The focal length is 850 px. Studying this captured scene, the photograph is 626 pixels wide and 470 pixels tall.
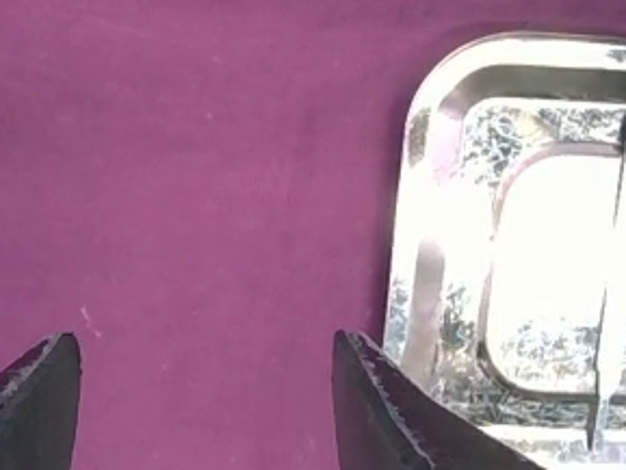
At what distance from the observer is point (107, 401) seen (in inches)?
11.67

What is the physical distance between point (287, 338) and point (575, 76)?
0.130 m

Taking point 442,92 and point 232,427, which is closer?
point 442,92

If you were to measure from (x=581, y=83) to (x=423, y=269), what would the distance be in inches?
3.17

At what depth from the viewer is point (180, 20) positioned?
0.263 meters

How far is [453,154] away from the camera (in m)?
0.283

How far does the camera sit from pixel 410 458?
0.090m

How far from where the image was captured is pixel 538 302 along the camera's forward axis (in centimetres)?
30.1

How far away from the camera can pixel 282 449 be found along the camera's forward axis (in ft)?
1.010

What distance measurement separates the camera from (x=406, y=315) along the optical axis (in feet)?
0.974

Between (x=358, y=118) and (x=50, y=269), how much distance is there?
0.377 ft

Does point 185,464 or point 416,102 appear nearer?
point 416,102

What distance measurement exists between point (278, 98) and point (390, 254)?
0.216ft

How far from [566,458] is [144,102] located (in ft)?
0.650

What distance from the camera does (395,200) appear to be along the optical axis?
286 mm

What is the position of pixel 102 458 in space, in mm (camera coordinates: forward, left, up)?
(302, 76, -80)

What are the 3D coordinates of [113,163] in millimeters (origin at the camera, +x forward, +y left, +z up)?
(273, 66, 24)

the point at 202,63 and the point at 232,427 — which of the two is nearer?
the point at 202,63

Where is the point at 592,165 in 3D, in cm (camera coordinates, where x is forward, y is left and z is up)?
(29.0, -9.4, 2.4)

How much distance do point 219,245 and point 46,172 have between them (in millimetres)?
62

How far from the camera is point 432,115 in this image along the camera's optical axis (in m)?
0.278
